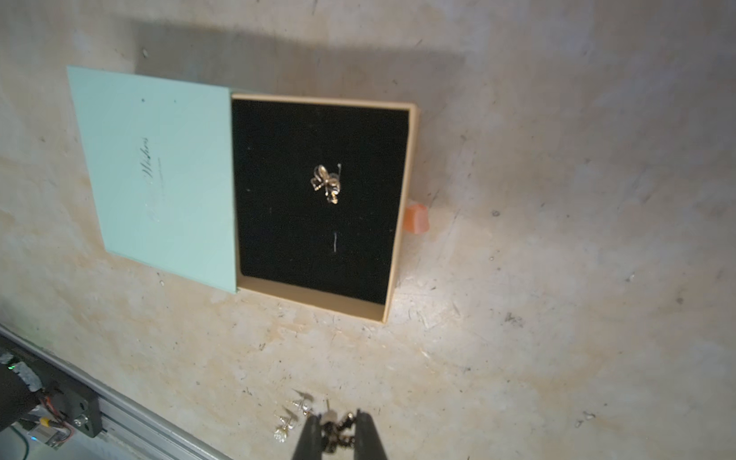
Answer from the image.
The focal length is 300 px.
viewer distance to the spot at 508,406	17.6 centimeters
the spot at 599,21 z-depth	12.0 centimeters
depth at the spot at 361,211	13.5 centimeters
farthest of the spot at 231,311 and the spot at 173,57	The spot at 231,311
distance from camera to the spot at 299,321	19.7 centimeters
the spot at 679,444 depth estimate	15.8 centimeters
3D distance between the spot at 173,57 and the spot at 299,321	16.3 centimeters
